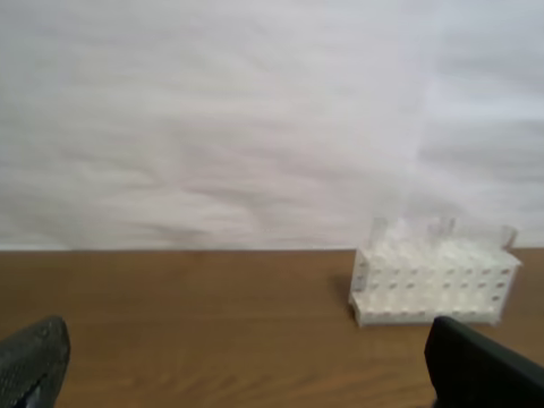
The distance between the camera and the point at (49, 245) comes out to 22.9 inches.
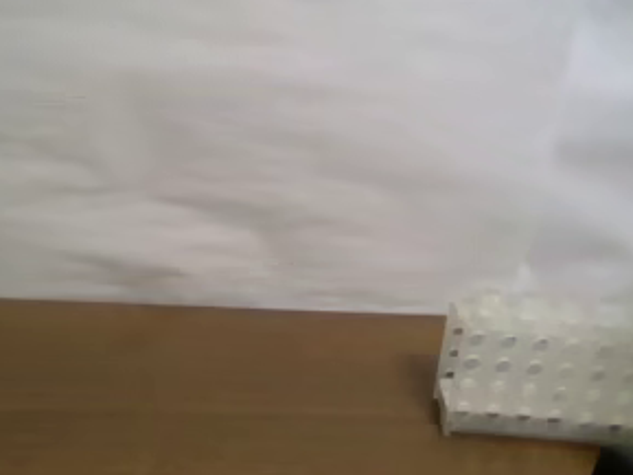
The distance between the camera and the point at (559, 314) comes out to 21.1 inches.
